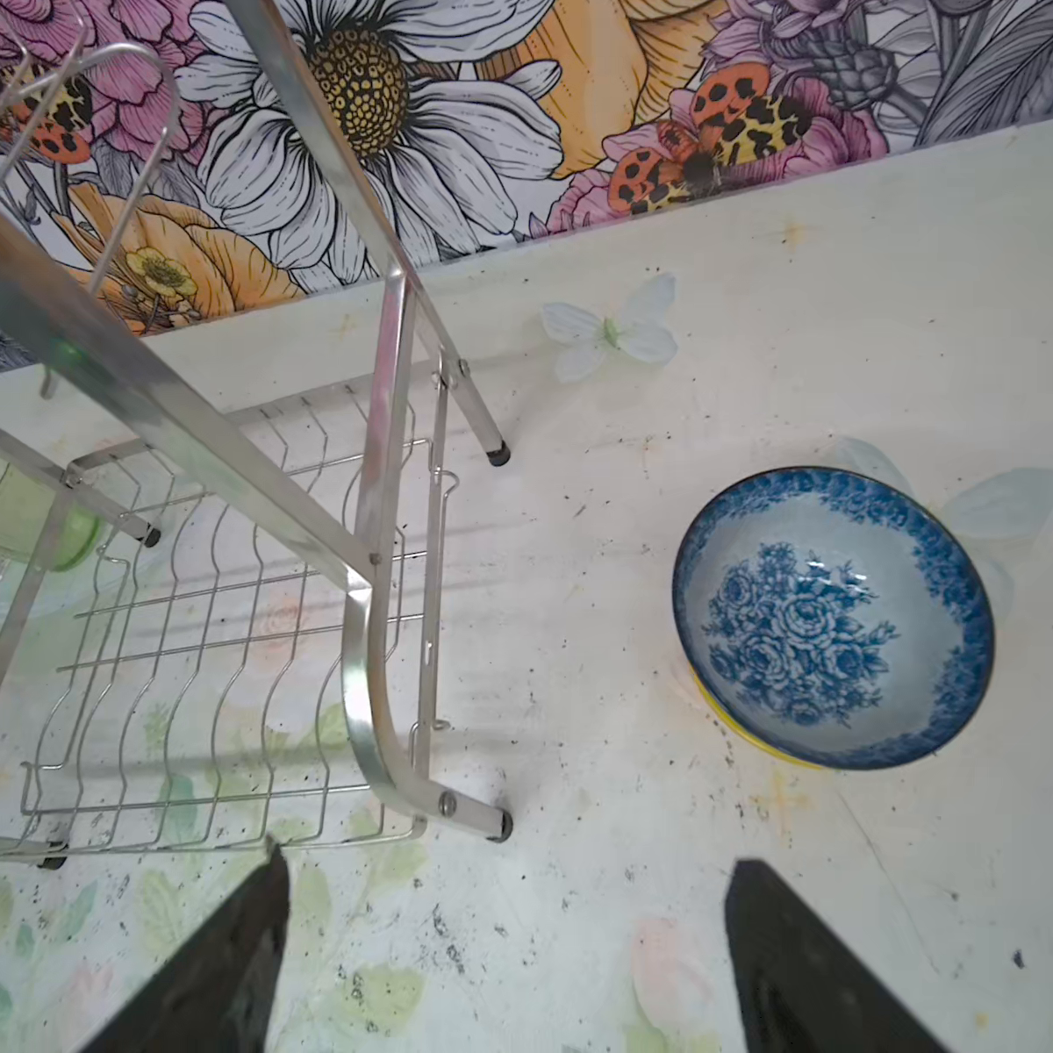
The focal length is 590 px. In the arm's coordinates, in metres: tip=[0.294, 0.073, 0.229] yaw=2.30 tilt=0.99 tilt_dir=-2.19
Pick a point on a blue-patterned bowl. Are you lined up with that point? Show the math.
Blue-patterned bowl: at (831, 619)
Where the gripper would land, going straight down: (649, 895)
Offset right in the picture ≈ 0.098 m
Offset up in the picture ≈ 0.104 m
Picture right, in the arm's axes = (cos(yaw), sin(yaw)) = (cos(2.30), sin(2.30)) = (-0.666, 0.746)
Picture up, in the arm's axes = (-sin(yaw), cos(yaw)) = (-0.746, -0.666)
Move = offset right * picture right + offset up * picture up = 0.098 * (-0.666, 0.746) + 0.104 * (-0.746, -0.666) = (-0.143, 0.004) m
Goal = tip + move = (0.294, 0.073) + (-0.143, 0.004) = (0.151, 0.077) m
Distance to move = sqrt((-0.143)^2 + 0.004^2) = 0.143 m
Lined up (within 0.02 m)? 0.143 >= 0.02, so no
